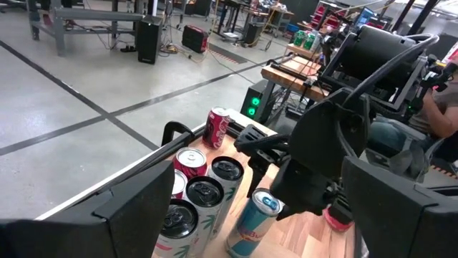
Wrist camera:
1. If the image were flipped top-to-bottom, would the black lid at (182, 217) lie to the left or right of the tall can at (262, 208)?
Left.
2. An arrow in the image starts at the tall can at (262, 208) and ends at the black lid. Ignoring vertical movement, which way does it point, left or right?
Left.
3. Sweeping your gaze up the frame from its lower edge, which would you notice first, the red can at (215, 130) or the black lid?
The black lid.
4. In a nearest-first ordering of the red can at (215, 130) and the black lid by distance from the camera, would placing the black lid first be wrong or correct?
Correct.
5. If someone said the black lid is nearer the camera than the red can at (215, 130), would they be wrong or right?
Right.
